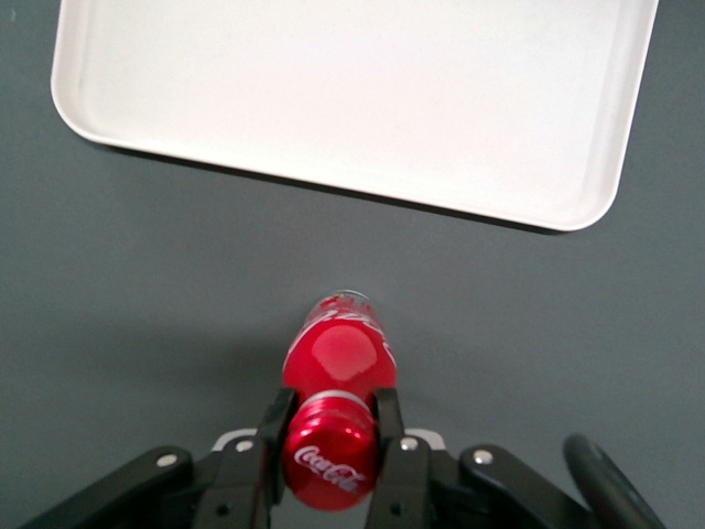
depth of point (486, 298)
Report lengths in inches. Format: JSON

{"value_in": 11.7}

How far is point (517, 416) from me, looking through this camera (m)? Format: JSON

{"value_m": 0.304}

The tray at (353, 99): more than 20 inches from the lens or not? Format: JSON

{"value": false}

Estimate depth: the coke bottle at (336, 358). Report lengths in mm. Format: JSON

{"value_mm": 162}

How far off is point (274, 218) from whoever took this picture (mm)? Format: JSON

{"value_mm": 287}

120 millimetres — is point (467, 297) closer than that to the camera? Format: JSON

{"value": false}

